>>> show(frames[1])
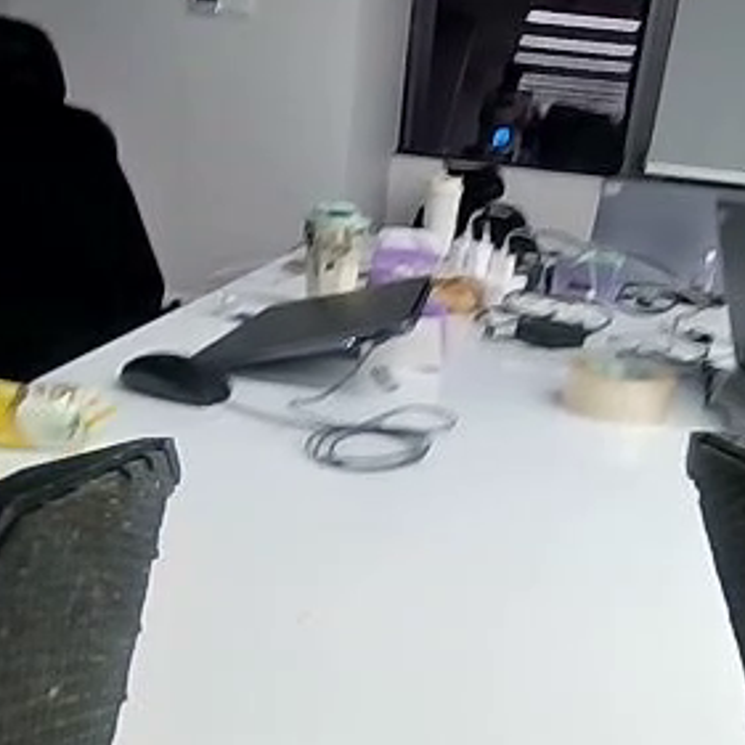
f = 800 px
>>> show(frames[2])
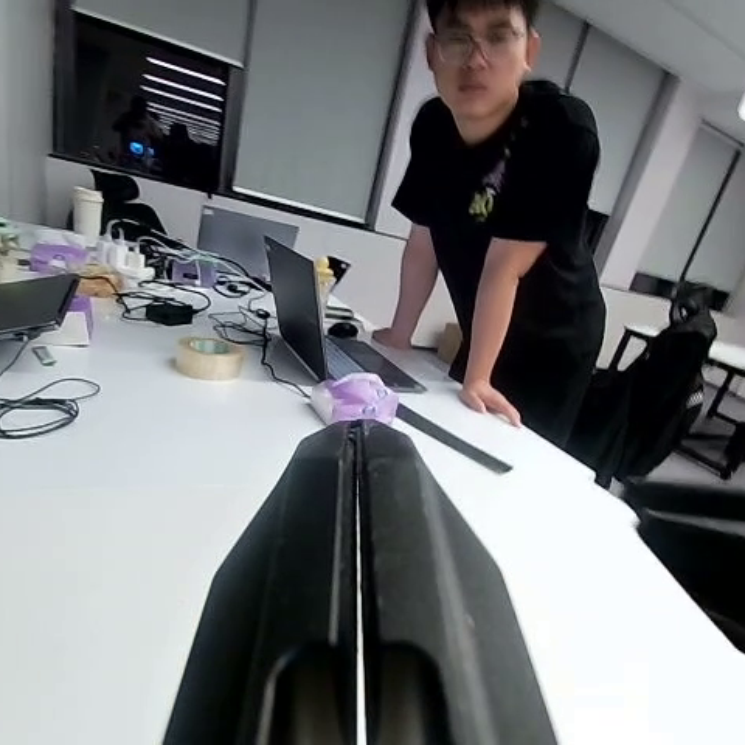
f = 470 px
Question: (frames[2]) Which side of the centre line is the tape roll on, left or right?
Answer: left

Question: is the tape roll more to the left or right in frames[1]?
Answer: right

